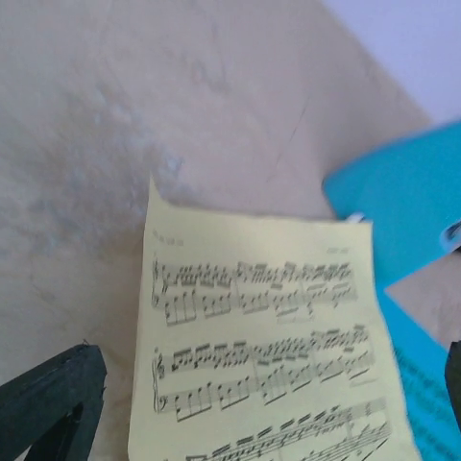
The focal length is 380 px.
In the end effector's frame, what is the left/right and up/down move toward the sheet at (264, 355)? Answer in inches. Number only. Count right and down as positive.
(-0.2, 3.6)

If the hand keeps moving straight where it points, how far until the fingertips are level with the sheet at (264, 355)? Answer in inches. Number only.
3.8

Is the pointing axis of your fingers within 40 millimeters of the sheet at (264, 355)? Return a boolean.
False

